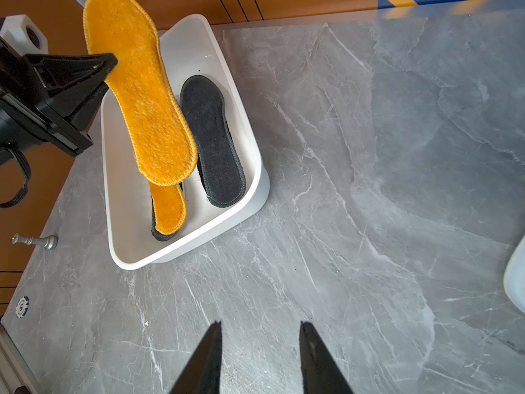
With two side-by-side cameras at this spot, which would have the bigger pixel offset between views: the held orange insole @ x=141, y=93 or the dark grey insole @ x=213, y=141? the held orange insole
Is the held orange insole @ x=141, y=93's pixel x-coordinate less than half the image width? yes
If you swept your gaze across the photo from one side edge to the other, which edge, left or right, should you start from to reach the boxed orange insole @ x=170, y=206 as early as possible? left
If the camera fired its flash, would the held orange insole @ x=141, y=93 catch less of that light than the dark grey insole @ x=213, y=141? no
